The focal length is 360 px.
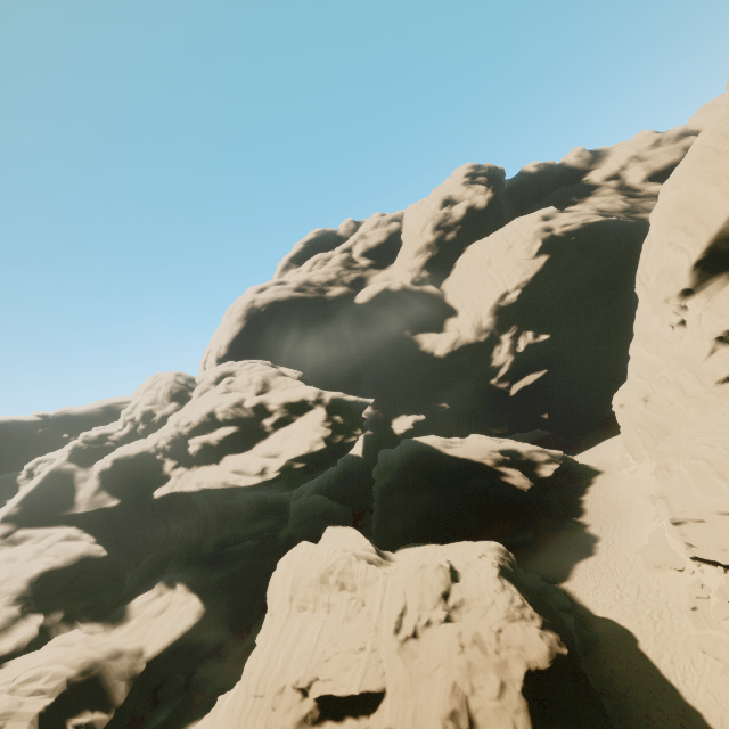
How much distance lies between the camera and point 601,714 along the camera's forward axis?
13.0 m

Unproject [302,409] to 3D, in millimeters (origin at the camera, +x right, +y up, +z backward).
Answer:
(-6296, -4563, -36969)

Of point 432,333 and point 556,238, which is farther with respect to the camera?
point 432,333

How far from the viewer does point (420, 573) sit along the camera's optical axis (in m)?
17.9

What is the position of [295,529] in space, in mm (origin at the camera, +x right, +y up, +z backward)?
(-8012, -19135, -42375)

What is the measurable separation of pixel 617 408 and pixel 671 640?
958 inches

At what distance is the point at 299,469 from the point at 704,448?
27.3 meters

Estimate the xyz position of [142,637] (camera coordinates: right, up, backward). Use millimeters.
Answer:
(-15993, -19693, -26312)

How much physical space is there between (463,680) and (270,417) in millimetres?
28071

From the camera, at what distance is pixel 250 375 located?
43.4 meters

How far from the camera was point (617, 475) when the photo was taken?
116ft

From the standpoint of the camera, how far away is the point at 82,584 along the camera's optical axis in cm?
2984

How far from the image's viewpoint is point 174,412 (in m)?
45.0

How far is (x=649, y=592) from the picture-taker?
794 inches

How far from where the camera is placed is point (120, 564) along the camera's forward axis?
33.7m

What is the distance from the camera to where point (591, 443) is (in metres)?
58.8

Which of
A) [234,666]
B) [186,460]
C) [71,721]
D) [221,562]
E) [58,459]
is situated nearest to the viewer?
[71,721]

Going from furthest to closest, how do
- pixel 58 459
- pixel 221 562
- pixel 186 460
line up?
pixel 58 459
pixel 186 460
pixel 221 562

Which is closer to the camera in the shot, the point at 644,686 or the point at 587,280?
the point at 644,686

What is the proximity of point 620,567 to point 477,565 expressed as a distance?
449 inches

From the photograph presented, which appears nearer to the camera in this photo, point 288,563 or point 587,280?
point 288,563

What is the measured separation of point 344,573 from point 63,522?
3274 centimetres

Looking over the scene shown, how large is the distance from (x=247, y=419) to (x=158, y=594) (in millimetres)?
16071
